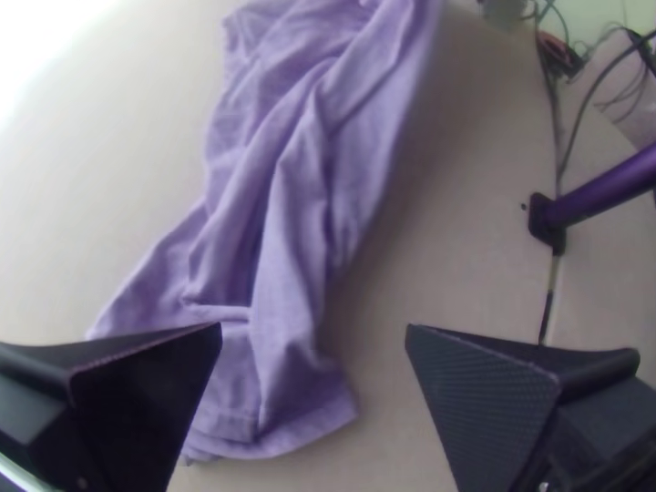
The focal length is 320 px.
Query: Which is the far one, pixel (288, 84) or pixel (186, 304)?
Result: Looks like pixel (288, 84).
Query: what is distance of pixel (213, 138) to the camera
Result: Roughly 9.7 inches.
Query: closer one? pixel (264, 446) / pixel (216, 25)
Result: The closer one is pixel (264, 446).
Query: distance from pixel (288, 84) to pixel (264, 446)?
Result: The distance is about 11.2 inches.
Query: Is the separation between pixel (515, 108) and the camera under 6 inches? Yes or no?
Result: no
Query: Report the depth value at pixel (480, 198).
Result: That's 10.0 inches.
